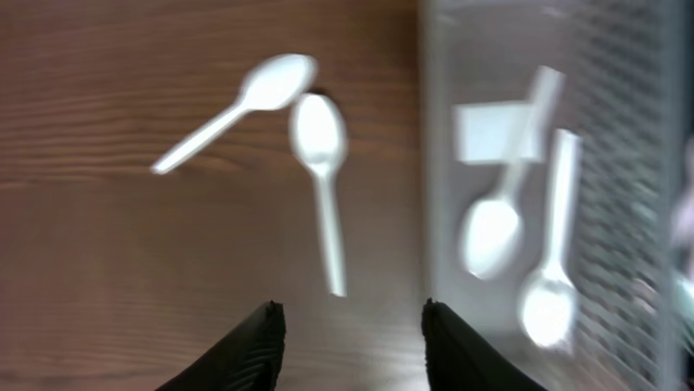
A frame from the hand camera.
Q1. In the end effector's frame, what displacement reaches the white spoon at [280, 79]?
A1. left by 59 mm, up by 29 mm, forward by 243 mm

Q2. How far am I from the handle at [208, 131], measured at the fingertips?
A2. roughly 266 mm

